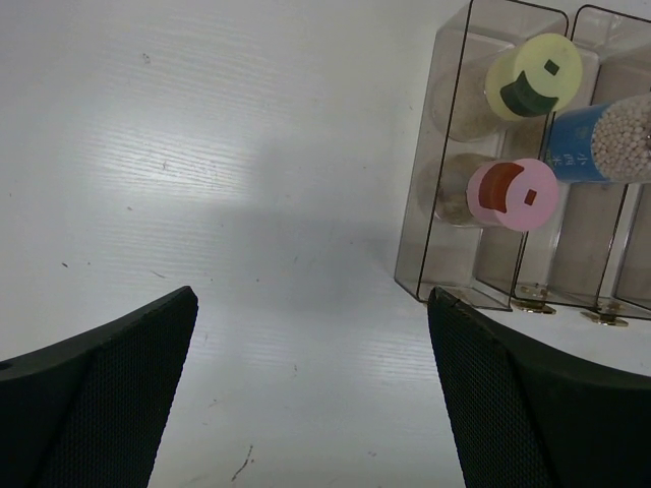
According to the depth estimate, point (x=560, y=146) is 30.1 cm from the camera.
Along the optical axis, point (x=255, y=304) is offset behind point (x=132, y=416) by 24.8 cm.
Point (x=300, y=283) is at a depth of 35.2 cm.
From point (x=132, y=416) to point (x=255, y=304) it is 24.8 cm.
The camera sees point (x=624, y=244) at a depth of 39.9 cm.
